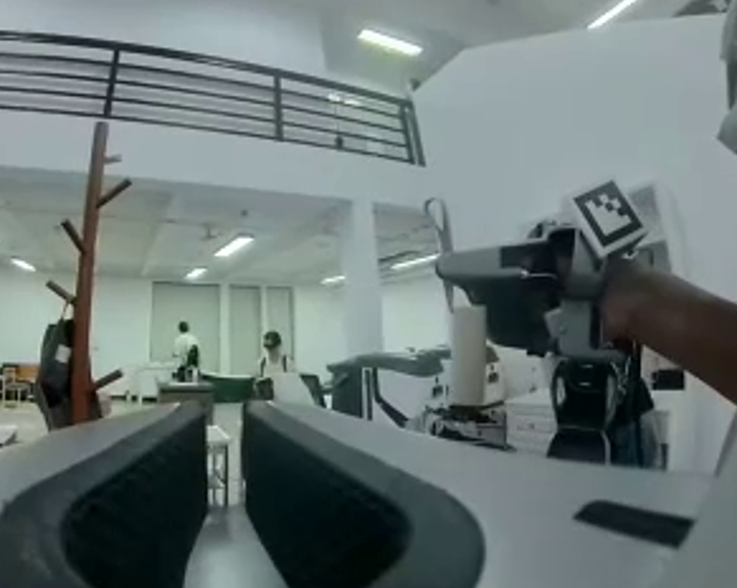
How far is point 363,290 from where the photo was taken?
10.885 feet

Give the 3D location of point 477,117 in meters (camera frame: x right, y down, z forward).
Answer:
(1.051, -1.514, 3.360)

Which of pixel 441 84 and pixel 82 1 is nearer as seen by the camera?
pixel 82 1

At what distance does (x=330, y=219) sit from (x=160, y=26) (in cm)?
277.4

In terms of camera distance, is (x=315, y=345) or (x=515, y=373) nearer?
(x=515, y=373)

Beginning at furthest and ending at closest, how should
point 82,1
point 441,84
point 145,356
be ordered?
point 145,356 > point 441,84 > point 82,1

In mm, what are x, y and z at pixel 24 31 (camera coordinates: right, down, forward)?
(-2666, -2126, 1770)

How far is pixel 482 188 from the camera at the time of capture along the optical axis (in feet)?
11.072

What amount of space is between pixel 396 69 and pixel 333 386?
16.445ft

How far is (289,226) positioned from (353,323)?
5.720ft

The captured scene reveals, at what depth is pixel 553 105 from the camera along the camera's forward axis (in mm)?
2805

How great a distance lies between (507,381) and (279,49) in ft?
11.976

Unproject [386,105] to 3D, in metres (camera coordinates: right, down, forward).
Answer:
(0.292, -2.044, 4.035)

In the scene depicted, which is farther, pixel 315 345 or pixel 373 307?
pixel 315 345

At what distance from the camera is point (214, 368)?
7196mm

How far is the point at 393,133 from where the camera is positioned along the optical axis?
3.985 m

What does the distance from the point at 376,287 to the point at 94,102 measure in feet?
9.274

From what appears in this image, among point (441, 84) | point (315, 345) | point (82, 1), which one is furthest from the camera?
point (315, 345)

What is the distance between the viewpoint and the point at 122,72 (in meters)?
2.332

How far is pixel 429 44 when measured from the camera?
5.296 meters

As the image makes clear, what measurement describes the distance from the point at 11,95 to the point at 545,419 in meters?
4.343

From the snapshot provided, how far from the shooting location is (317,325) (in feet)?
26.090

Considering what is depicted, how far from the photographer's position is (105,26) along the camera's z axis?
227.7cm
